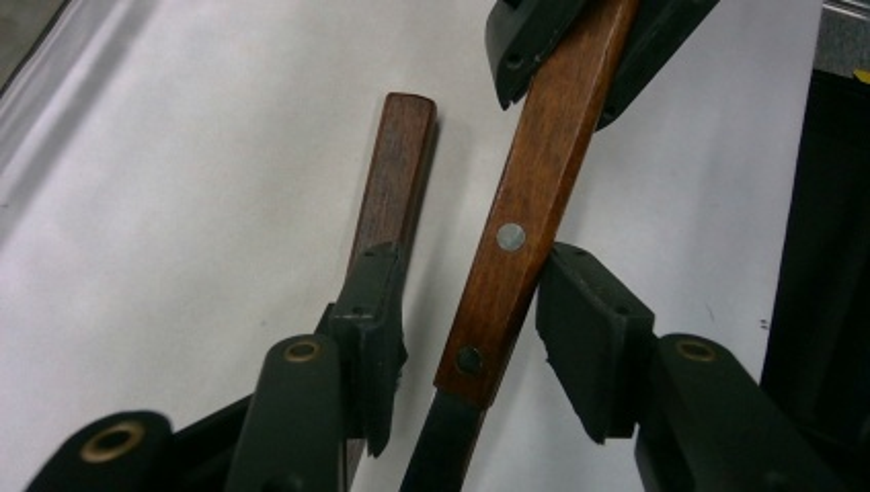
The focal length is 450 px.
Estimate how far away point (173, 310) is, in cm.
12.9
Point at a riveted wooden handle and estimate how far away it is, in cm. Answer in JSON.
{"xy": [520, 193], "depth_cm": 8.5}
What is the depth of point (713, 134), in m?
0.149
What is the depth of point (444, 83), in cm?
14.9
